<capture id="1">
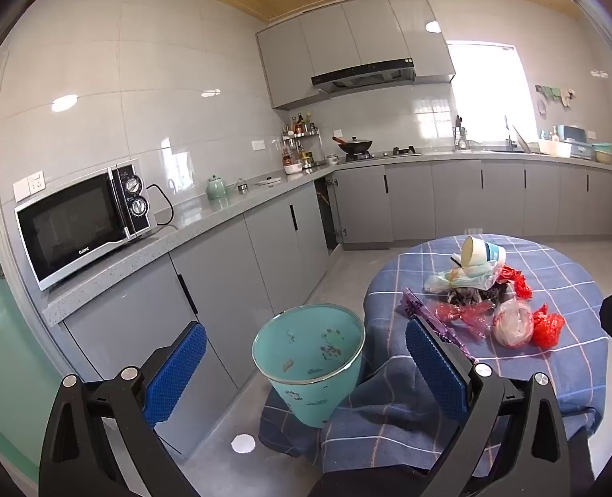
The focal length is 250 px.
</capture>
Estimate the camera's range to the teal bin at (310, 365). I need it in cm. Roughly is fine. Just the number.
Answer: 57
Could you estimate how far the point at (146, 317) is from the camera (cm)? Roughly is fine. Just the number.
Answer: 57
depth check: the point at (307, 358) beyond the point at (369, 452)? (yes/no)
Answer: Yes
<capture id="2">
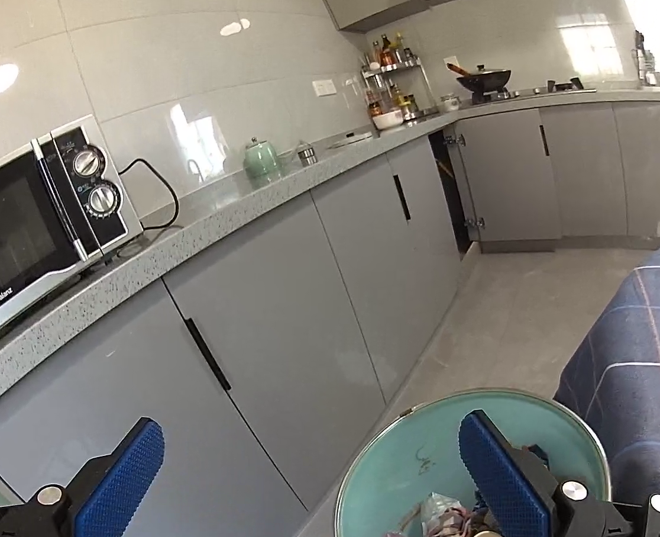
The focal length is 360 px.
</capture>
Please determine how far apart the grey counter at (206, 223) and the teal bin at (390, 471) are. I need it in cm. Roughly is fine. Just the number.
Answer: 44
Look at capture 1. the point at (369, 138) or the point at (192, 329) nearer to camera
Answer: point at (192, 329)
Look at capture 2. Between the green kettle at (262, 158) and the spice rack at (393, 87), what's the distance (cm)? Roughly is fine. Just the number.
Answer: 132
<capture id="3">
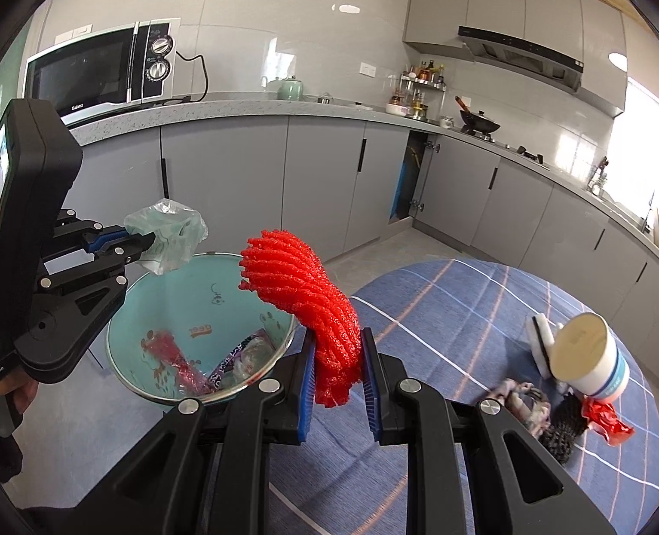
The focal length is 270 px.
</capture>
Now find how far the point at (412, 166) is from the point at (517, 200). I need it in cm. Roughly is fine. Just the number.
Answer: 74
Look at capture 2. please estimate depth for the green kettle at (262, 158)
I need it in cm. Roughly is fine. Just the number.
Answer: 129
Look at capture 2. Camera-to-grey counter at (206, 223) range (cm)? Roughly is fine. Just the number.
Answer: 56
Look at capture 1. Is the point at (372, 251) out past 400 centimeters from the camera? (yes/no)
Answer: No
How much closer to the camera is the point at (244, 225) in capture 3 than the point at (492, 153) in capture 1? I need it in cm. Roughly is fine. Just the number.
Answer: 56
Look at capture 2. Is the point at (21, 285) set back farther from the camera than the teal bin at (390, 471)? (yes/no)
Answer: Yes
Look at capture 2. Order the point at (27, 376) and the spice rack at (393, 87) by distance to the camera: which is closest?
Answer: point at (27, 376)
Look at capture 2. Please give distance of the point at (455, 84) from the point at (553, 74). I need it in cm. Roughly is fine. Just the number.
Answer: 63
